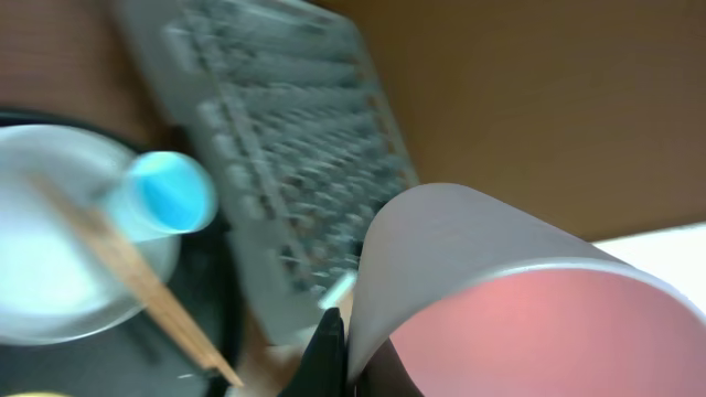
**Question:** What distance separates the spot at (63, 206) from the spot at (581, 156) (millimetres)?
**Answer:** Roughly 815 mm in a straight line.

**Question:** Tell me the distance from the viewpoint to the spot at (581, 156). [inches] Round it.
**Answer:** The spot at (581, 156) sits about 28 in away.

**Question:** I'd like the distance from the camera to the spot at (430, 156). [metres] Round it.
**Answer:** 0.84 m.

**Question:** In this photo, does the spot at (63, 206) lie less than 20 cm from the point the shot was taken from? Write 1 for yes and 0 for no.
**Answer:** 0

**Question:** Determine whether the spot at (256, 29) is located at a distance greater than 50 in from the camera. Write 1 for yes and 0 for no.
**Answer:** 0

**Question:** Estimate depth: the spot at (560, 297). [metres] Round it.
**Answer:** 0.12 m.

